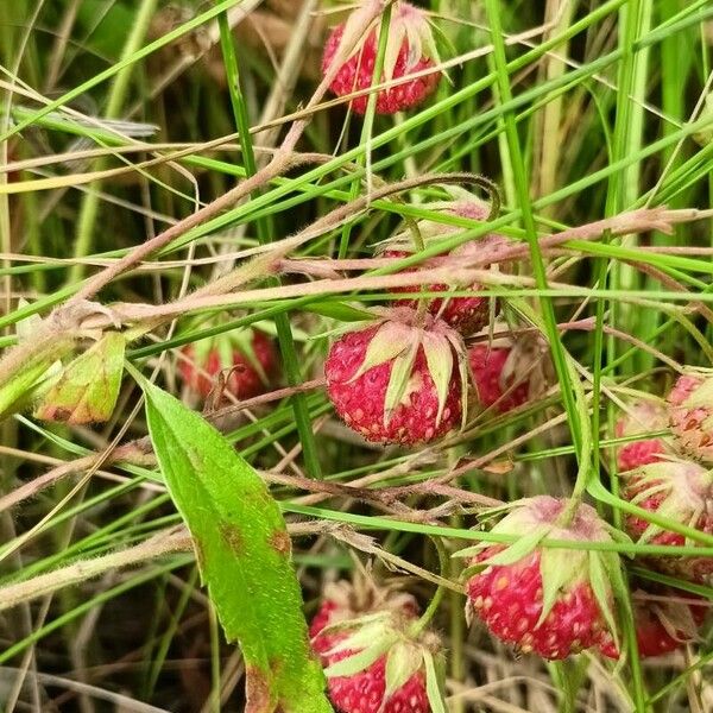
the wild strawberry fruit located at [546, 580] width across	13 mm
the calyx of berry located at [557, 559] width, estimated	13 mm
